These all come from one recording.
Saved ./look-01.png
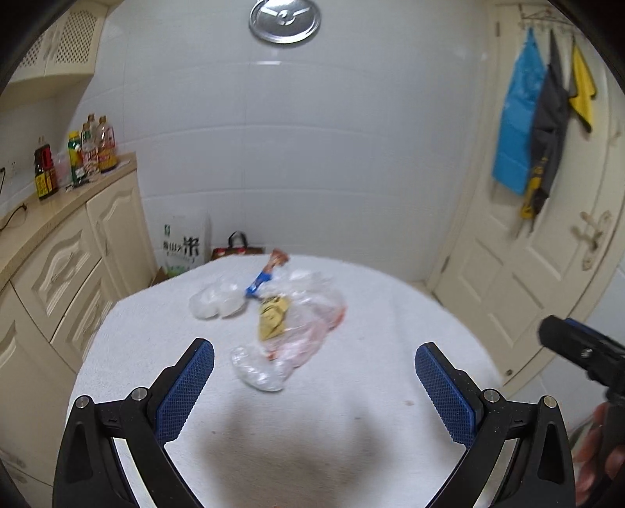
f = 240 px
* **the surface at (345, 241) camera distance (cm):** 124
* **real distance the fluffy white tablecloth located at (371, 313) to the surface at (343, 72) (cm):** 94
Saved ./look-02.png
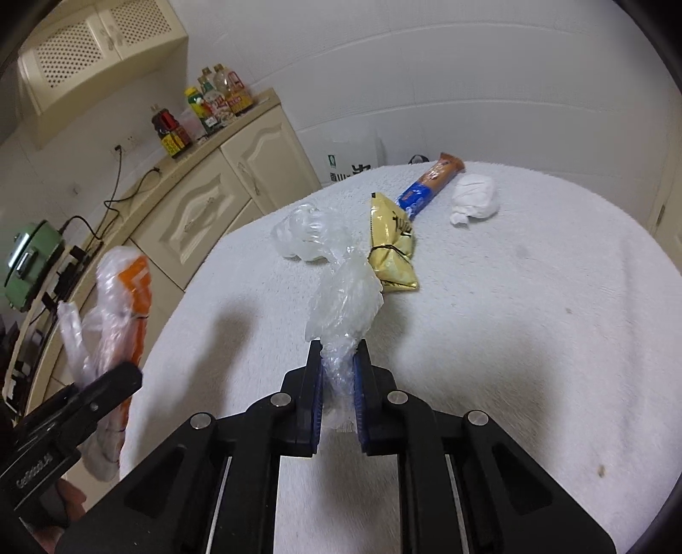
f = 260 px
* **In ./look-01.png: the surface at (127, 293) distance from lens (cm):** 72
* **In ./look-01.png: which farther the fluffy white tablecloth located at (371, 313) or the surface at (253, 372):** fluffy white tablecloth located at (371, 313)
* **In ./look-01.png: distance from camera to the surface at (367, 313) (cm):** 37
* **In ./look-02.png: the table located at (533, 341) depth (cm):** 11
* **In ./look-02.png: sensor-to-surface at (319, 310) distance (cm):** 13
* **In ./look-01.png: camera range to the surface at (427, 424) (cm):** 22
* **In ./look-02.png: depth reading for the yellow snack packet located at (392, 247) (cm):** 16
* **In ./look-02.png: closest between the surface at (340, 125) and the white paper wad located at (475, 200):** white paper wad located at (475, 200)
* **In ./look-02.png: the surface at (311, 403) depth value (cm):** 8
